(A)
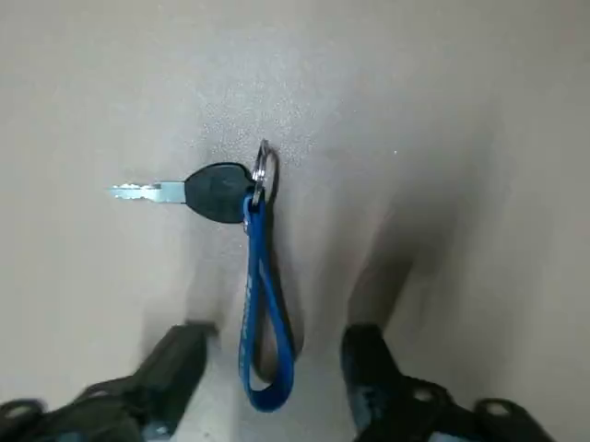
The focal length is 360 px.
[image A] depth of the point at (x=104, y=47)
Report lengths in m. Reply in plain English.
About 0.157 m.

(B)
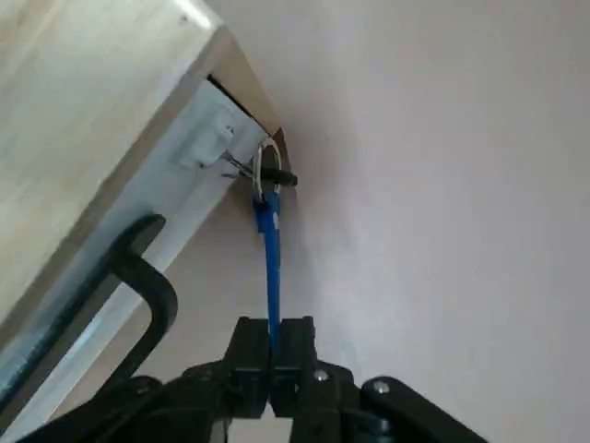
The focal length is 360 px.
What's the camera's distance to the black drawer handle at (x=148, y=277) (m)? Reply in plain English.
The black drawer handle at (x=148, y=277) sits about 0.143 m away.

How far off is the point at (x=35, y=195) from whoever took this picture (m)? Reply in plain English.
About 0.089 m.

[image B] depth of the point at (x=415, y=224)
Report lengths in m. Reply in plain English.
Looks like 0.301 m.

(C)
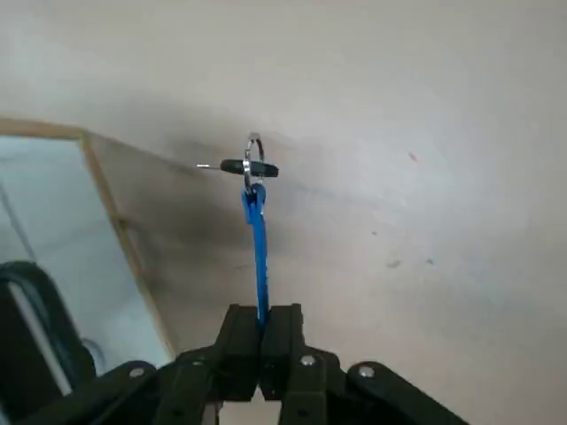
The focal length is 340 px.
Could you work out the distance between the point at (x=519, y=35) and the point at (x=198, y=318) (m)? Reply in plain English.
Best guess: 0.391 m.

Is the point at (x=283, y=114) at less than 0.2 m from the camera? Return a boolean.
False

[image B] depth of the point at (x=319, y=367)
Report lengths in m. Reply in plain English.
0.109 m.

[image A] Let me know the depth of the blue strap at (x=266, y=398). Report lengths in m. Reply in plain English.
The camera is 0.165 m from the blue strap at (x=266, y=398).

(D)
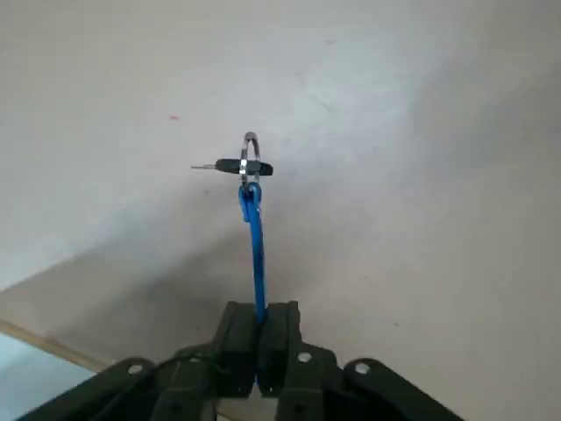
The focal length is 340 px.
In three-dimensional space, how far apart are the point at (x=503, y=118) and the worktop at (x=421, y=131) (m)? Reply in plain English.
My estimate is 0.086 m.

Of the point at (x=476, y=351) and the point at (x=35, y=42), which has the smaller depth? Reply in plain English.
The point at (x=35, y=42), it seems.

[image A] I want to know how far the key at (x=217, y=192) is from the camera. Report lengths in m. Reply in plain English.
I'd say 0.158 m.

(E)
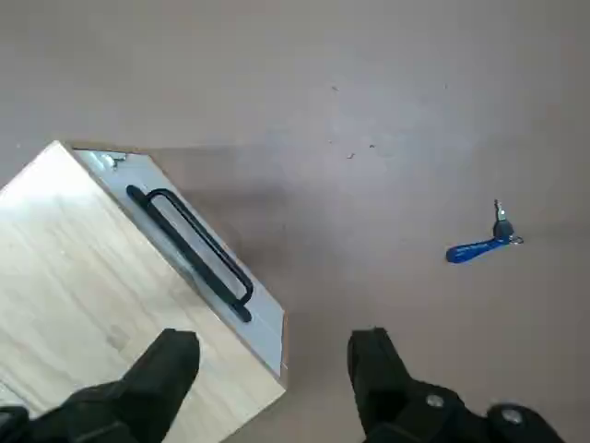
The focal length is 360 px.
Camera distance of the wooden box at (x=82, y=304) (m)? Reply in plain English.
Approximately 0.367 m.

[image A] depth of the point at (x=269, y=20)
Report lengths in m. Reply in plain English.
Estimated at 0.155 m.

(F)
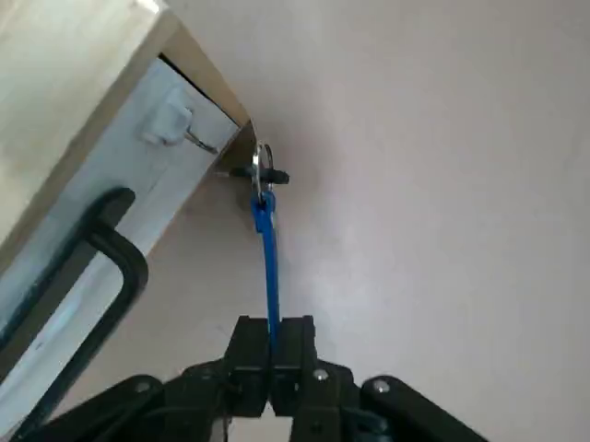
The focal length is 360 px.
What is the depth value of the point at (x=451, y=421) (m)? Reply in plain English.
It's roughly 0.083 m from the lens.

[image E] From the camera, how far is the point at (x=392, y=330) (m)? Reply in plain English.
It's roughly 0.596 m from the lens.

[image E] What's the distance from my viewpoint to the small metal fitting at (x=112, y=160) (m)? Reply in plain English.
Maybe 0.403 m.

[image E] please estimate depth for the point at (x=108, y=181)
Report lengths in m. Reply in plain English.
About 0.372 m.

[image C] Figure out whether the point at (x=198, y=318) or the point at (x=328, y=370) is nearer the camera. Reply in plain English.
The point at (x=328, y=370), I think.

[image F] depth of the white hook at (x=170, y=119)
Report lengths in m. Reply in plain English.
I'd estimate 0.146 m.

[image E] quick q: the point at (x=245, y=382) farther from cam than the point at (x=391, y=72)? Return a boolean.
False

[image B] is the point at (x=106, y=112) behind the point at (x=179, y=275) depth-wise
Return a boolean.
False

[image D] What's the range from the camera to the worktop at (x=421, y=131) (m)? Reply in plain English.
Close to 0.348 m.

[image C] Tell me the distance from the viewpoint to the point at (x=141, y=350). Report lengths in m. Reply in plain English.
It's roughly 0.302 m from the lens.

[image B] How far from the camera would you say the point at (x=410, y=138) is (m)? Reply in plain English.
I'd say 0.292 m.

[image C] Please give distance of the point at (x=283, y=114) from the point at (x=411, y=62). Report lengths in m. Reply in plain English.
It comes to 0.121 m.

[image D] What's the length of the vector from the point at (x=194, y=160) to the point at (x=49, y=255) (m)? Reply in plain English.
0.191 m or so.

